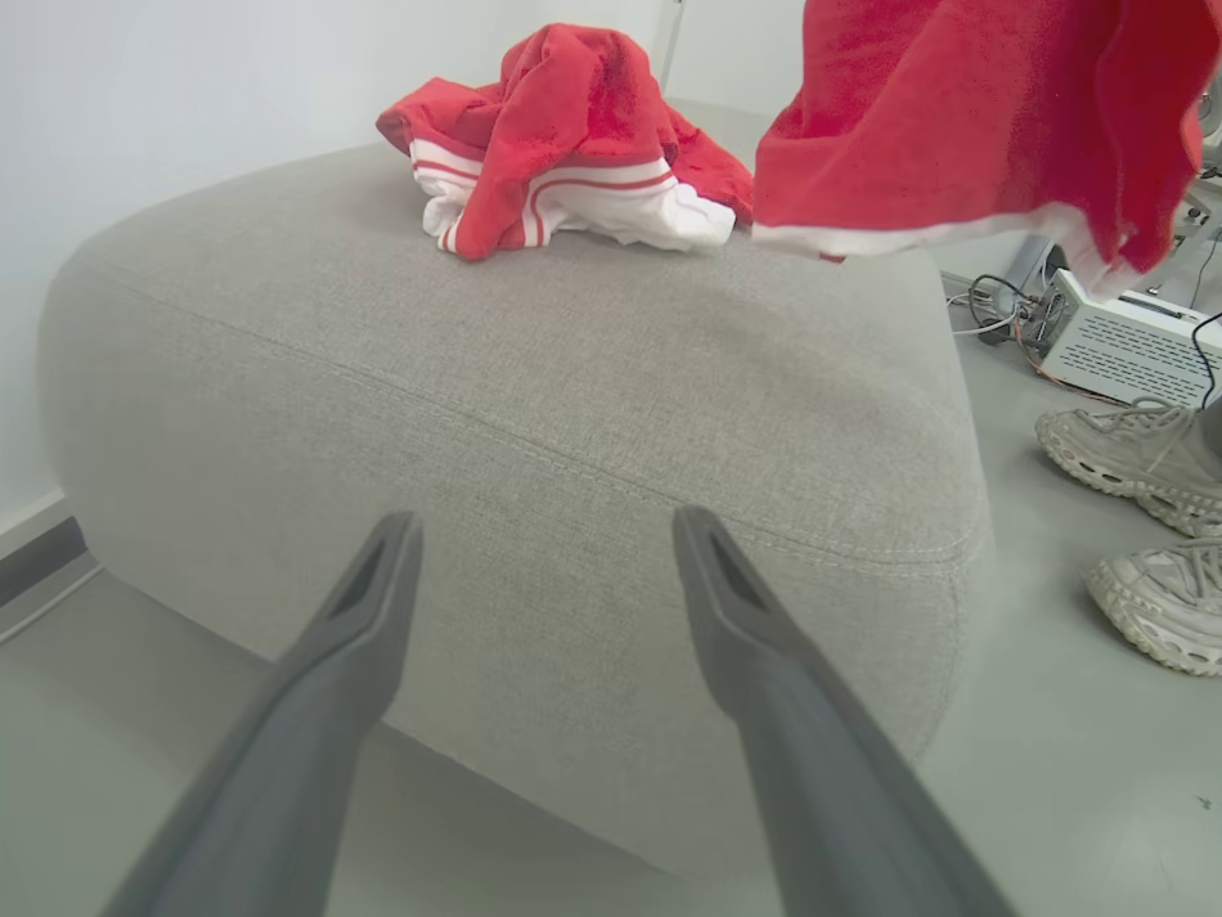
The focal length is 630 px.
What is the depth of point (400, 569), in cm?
9.7
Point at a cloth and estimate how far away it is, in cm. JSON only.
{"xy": [989, 117], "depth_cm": 21.9}
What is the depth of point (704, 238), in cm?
36.2
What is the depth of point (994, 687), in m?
0.600
